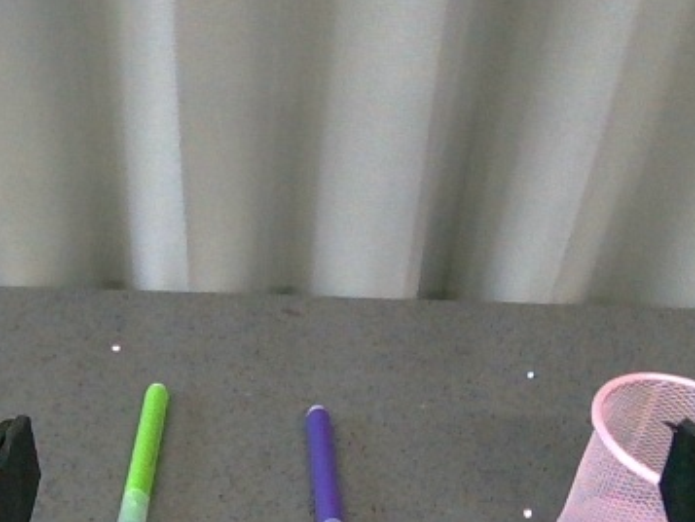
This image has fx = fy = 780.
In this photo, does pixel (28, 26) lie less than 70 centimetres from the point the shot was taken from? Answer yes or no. Yes.
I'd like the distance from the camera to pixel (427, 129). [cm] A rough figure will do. Pixel (427, 129) sits about 57 centimetres away.
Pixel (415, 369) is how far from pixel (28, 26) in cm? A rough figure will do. Roughly 37 centimetres in a straight line.
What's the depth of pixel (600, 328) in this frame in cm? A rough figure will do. It's roughly 65 centimetres from the lens.
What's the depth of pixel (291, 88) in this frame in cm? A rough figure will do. Close to 59 centimetres.
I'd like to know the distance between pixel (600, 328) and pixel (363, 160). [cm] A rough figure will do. Around 24 centimetres, point to point.
